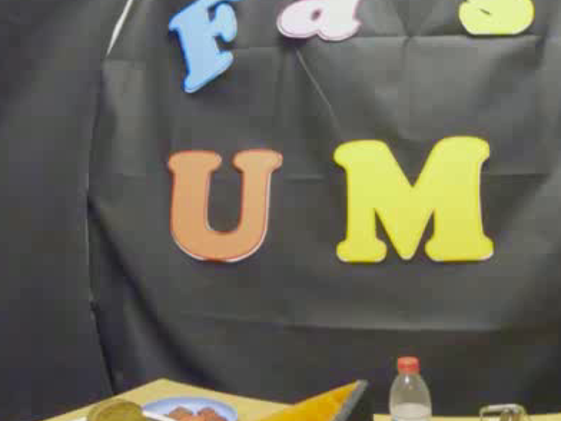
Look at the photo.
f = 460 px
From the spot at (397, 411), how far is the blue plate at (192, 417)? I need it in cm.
42.3 centimeters

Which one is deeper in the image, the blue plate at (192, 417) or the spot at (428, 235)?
the spot at (428, 235)

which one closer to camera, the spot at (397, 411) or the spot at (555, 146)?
the spot at (397, 411)

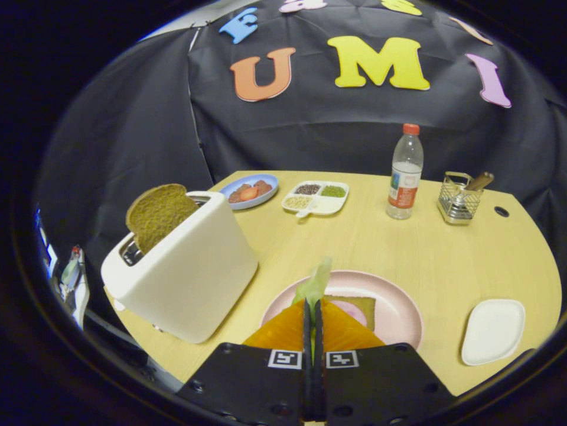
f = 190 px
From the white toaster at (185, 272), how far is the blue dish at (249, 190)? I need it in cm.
40.6 centimeters

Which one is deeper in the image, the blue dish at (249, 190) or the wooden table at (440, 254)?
the blue dish

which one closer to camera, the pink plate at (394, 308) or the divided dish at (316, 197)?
the pink plate

